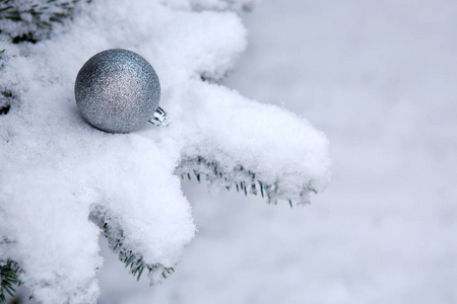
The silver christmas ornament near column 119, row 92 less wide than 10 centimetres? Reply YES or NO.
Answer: YES
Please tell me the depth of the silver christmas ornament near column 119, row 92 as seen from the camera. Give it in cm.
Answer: About 40.2 centimetres
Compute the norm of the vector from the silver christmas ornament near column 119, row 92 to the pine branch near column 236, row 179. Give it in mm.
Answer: About 103 millimetres
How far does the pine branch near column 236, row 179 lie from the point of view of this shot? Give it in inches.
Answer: About 17.1 inches
